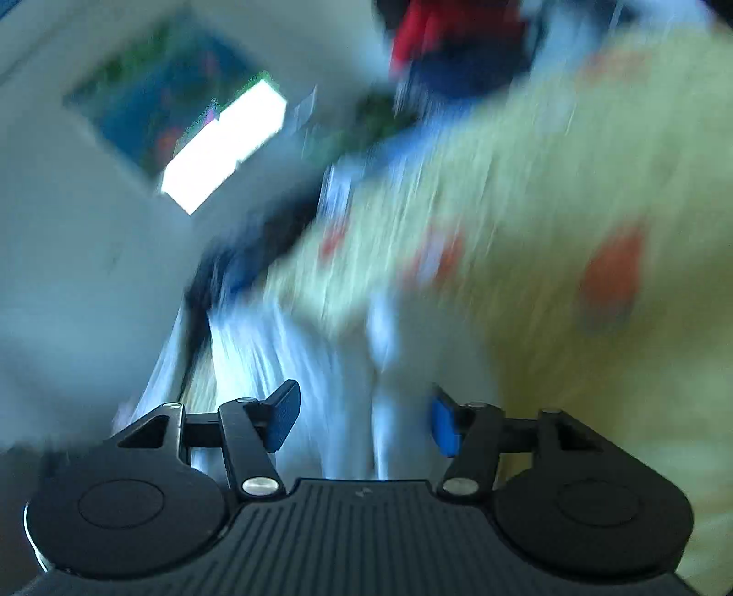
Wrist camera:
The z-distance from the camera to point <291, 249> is 884 mm.
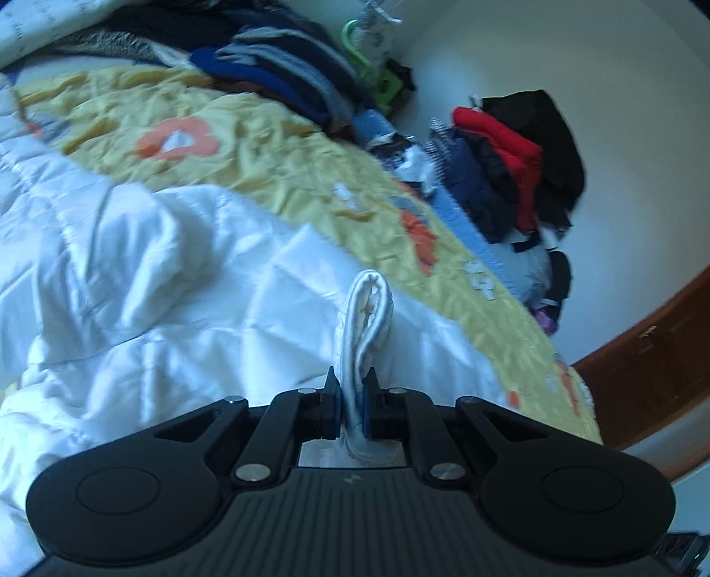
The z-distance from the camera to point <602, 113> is 1425 mm.
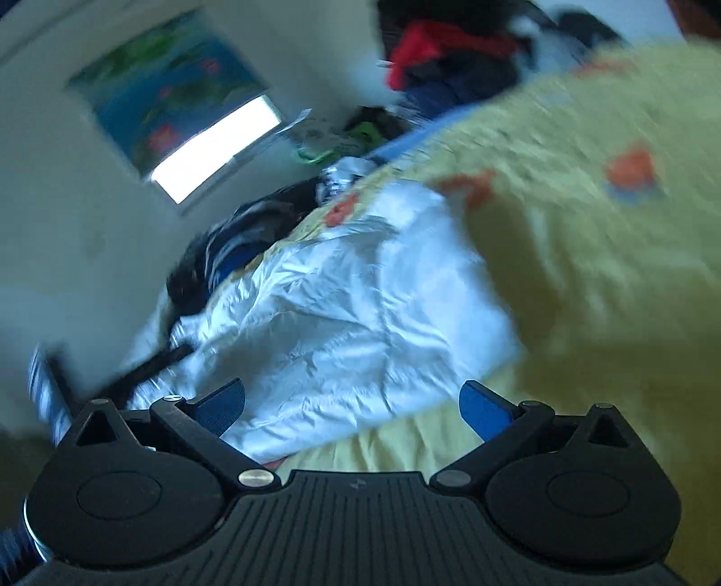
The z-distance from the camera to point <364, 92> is 2366 mm.
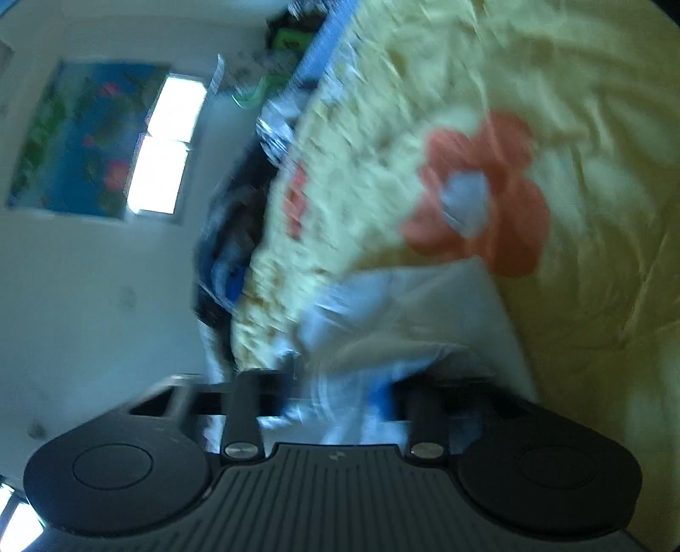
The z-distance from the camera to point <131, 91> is 1610 mm.
